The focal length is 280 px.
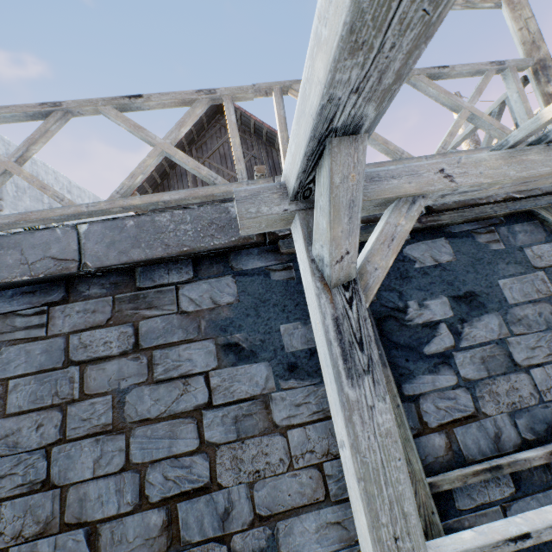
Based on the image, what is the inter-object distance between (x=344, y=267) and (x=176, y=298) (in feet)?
4.79

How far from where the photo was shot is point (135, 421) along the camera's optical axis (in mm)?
1953

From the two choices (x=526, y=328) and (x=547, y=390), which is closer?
(x=547, y=390)

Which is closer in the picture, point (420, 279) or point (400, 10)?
point (400, 10)

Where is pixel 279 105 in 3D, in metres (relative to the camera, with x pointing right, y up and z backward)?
(0.03, 1.59, -2.58)

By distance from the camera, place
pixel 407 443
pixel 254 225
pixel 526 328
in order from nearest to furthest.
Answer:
pixel 254 225, pixel 407 443, pixel 526 328

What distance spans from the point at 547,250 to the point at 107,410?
4000 mm

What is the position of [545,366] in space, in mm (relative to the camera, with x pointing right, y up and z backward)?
(2182, -730, -2234)

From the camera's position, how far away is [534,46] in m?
3.01

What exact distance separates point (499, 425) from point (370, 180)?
6.79ft

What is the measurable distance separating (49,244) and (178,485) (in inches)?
77.8

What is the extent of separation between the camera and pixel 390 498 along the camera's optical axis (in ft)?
4.33

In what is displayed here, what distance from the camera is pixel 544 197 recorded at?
268 cm

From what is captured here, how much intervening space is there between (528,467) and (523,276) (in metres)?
1.53

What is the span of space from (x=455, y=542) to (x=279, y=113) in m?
3.22

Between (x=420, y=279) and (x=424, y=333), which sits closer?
(x=424, y=333)

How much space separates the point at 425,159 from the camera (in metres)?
2.60

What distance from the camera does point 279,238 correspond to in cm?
233

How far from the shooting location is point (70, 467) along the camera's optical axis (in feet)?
6.04

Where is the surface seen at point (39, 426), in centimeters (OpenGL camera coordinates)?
(-164, -104, -191)

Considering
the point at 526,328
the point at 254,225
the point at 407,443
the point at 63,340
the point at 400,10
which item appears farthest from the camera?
the point at 526,328

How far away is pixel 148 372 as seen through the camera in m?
2.07

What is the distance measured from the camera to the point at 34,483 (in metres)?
1.80
